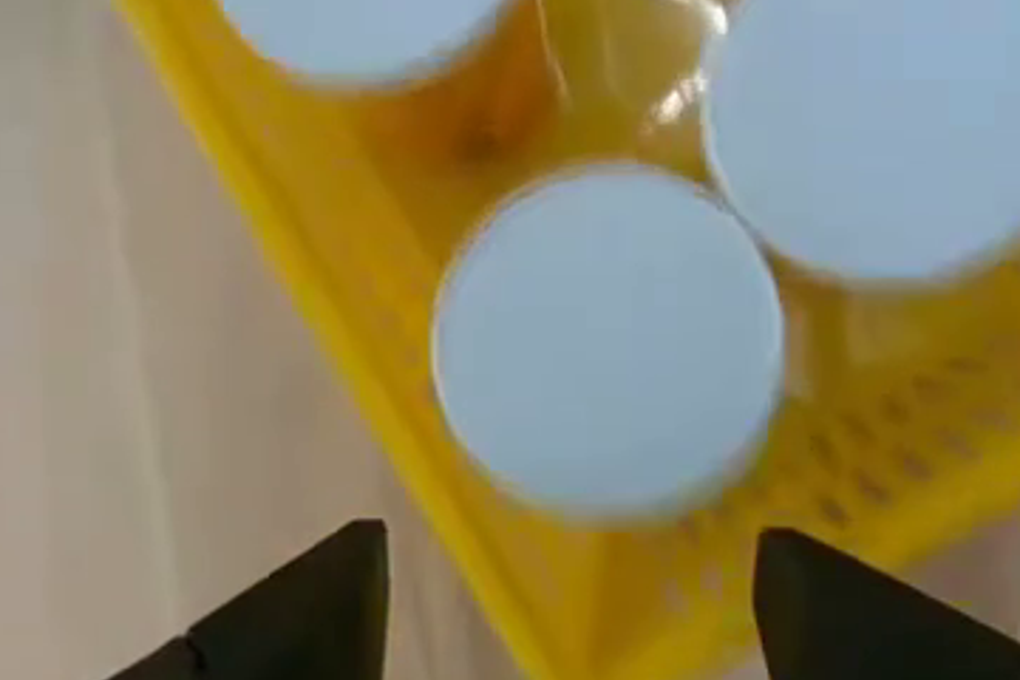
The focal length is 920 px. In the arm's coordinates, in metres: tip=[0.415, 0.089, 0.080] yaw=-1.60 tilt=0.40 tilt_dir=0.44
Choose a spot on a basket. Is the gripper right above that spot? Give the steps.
Basket: pixel (587, 630)
Spot straight below the gripper: (610, 539)
Offset right in the image ~ -0.004 m
Offset up in the image ~ -0.013 m
Image right, in the arm's axes = (cos(yaw), sin(yaw)) = (cos(-1.60), sin(-1.60)) = (-0.029, -1.000)
Image up, in the arm's axes = (-sin(yaw), cos(yaw)) = (1.000, -0.029)
Move = offset right * image right + offset up * image up = -0.004 * (-0.029, -1.000) + (-0.013) * (1.000, -0.029) = (-0.013, 0.004) m
Goal = tip + move = (0.415, 0.089) + (-0.013, 0.004) = (0.402, 0.093) m
Distance to move = sqrt((-0.013)**2 + 0.004**2) = 0.014 m
Lined up (within 0.02 m)? 0.014 < 0.02, so yes
